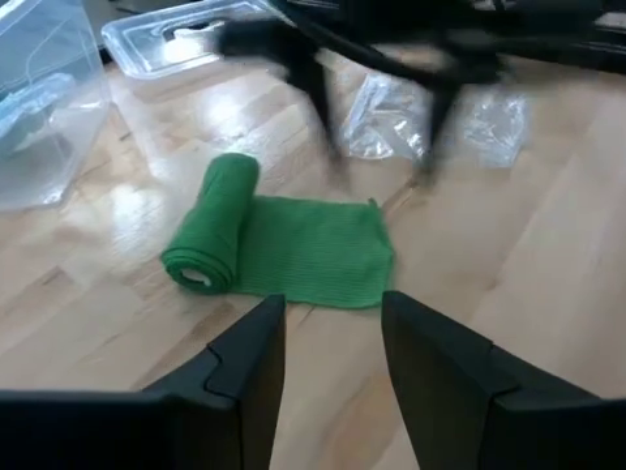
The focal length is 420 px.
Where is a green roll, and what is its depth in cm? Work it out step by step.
Location: (262, 246)
Edges: (190, 212), (388, 284)
Apparent size = √((388 − 190)² + (284 − 212)²) = 211 px
True size ≈ 14.4 cm
Depth = focal length × true size / apparent size = 420 × 14.4 / 211 = 28.7 cm
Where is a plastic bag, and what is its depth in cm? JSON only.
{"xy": [386, 122], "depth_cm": 41.9}
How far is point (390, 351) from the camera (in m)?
0.096
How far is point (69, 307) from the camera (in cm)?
29.2
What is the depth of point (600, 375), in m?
0.223
